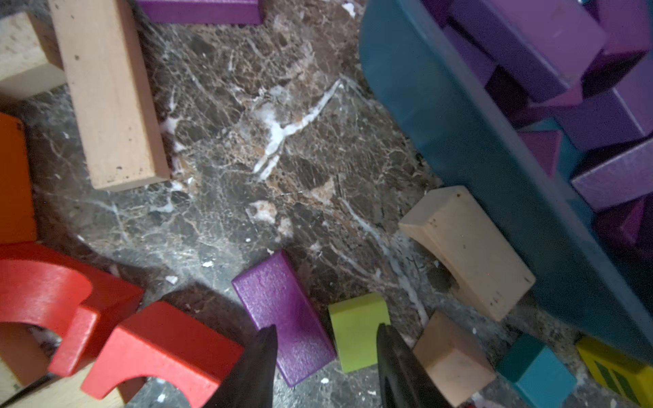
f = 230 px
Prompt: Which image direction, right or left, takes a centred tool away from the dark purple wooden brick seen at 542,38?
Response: Left.

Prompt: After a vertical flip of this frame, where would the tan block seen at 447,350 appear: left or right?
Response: Right.

